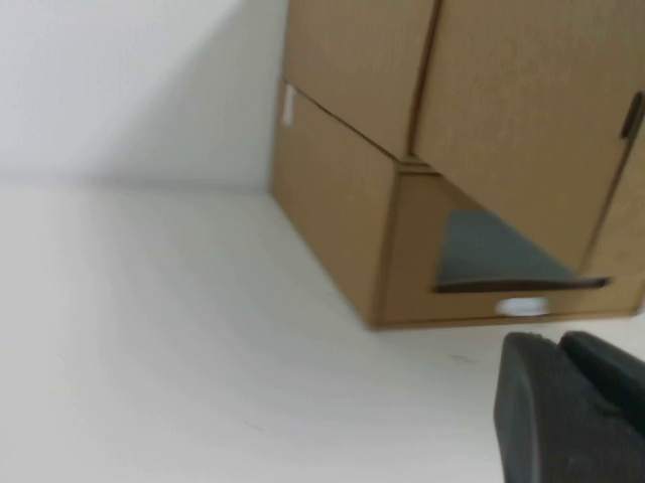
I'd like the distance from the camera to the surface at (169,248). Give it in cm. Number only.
57.3
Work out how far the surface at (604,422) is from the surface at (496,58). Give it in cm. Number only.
31.1
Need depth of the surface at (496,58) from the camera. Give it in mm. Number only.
351
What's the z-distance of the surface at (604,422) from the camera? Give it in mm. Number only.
76
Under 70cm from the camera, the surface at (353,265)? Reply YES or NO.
YES
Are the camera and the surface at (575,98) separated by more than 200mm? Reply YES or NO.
YES
